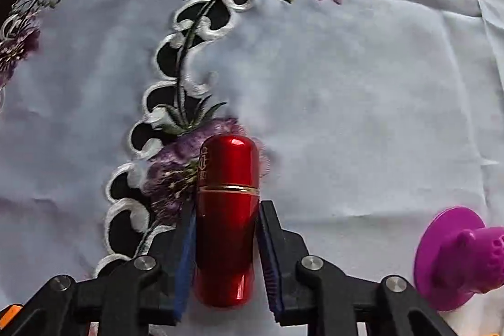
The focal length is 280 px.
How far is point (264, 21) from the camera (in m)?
0.159
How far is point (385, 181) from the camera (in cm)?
12.1
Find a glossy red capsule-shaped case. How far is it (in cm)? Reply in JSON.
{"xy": [228, 171], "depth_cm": 10.8}
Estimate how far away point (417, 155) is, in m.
0.123
